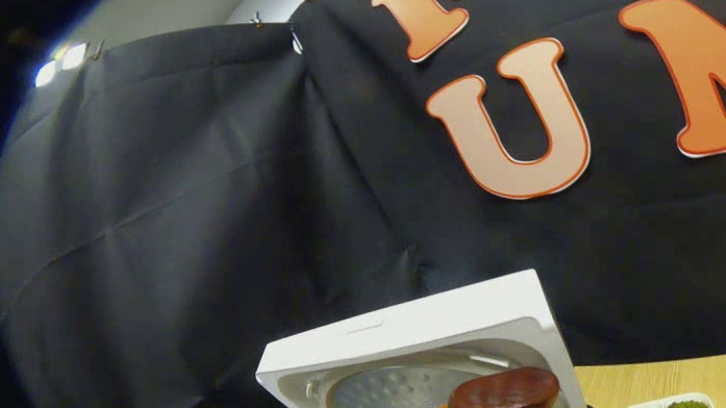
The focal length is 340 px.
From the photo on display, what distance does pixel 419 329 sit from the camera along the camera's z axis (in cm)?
16.6

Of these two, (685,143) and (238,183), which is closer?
(685,143)

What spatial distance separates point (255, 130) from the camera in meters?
0.850

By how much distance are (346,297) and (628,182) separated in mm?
712

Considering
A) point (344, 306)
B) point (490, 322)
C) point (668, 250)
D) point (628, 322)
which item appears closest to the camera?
point (490, 322)

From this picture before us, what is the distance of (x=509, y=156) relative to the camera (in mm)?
578

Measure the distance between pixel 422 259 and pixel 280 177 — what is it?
0.445 meters

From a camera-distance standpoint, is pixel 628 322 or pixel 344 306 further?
pixel 344 306

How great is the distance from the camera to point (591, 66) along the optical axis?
0.406 meters

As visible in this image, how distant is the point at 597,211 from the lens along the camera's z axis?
18.45 inches

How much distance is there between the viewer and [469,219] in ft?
2.285

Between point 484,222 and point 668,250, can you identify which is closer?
point 668,250

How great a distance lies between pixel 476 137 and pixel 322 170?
46.1 cm

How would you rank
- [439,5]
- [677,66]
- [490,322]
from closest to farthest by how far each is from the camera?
[490,322] < [677,66] < [439,5]

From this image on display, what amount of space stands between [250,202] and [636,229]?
81.1cm

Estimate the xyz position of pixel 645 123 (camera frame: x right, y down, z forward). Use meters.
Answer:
(0.412, -0.168, 0.367)

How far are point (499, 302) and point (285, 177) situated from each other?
0.772 m

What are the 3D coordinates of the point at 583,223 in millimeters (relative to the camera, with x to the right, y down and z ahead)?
(386, 29, 496)

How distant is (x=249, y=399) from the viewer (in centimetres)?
67.0

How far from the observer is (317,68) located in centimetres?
96.3

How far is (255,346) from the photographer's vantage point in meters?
0.707

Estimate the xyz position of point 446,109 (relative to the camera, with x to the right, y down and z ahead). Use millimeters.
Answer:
(158, -225, 655)

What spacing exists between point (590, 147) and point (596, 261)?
245mm
